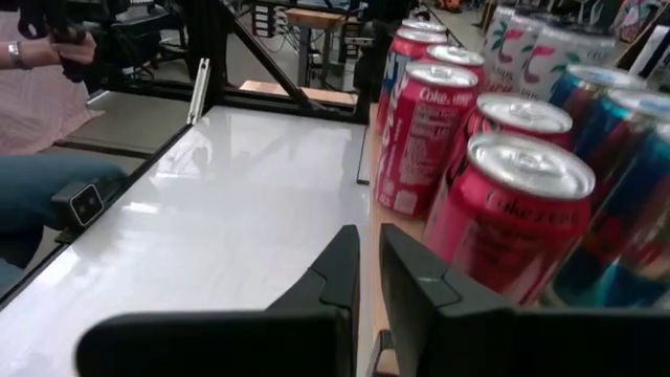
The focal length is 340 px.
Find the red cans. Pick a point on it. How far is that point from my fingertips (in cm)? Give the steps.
Where the fingertips would meet: pixel (365, 244), depth ≈ 10.9 cm
Red cans: pixel (507, 214), depth ≈ 14.7 cm
Forward = object depth - fingertip depth = 14.7 - 10.9 = 3.8 cm
Right of the fingertips ≈ 6.6 cm
Down from the fingertips ≈ -0.6 cm
Distance = sqrt(forward^2 + right^2 + down^2) = sqrt(3.8^2 + 6.6^2 + (-0.6)^2) = 7.6 cm
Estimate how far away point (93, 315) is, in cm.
36.6
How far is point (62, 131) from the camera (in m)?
2.815
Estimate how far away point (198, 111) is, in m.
0.759
